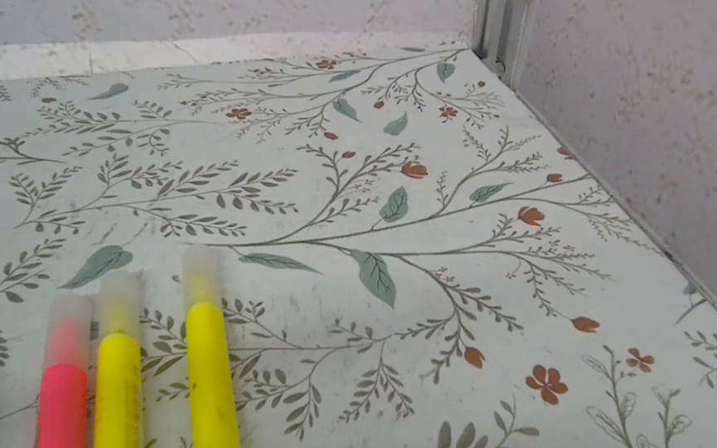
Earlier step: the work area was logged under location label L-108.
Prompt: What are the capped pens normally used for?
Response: They are normally used for highlighting or marking text.

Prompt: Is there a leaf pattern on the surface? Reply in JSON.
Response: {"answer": "yes"}

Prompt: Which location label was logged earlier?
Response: The location label logged earlier was L-108.

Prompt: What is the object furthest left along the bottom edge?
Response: It is a pink highlighter-like marker with a translucent cap.

Prompt: How far off is the floral mat at (475, 307) from whoever took this picture? Answer in meters.
Response: 0.253

